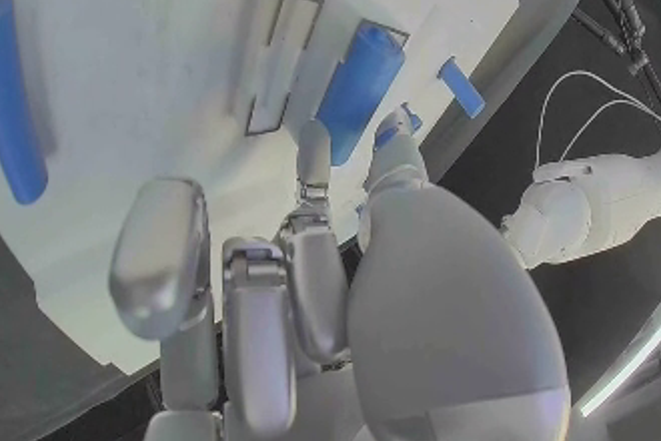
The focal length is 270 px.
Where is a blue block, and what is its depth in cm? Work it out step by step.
Pixel: (355, 83)
Edge pixels: (330, 80), (378, 105)
Span in pixels = √((378 - 330)² + (105 - 80)²) = 54 px
Physical span ≈ 2.5 cm
Depth = focal length × physical span / span in pixels = 270 × 2.5 / 54 = 12.5 cm
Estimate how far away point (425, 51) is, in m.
0.185
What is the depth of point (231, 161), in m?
0.133
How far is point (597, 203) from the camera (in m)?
0.277
